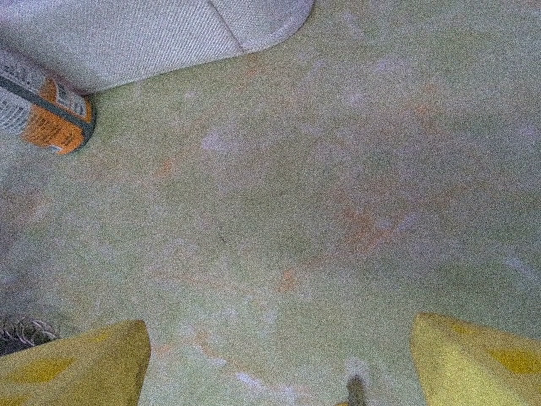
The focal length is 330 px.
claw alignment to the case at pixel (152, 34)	Left 8.0 cm, up 8.3 cm
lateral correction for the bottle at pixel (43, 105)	Left
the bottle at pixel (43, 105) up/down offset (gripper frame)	Up 3.7 cm
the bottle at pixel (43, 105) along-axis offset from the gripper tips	17.5 cm
